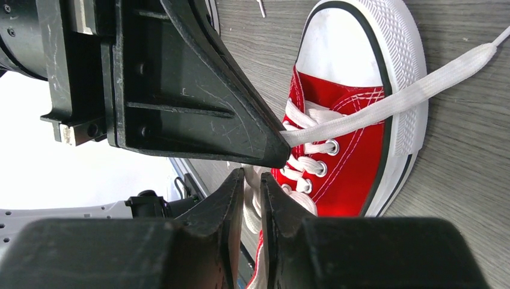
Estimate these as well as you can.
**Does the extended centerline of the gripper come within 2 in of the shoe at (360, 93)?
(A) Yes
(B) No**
(B)

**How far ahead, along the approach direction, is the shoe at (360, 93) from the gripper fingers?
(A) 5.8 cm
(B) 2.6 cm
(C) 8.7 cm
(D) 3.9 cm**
(B)

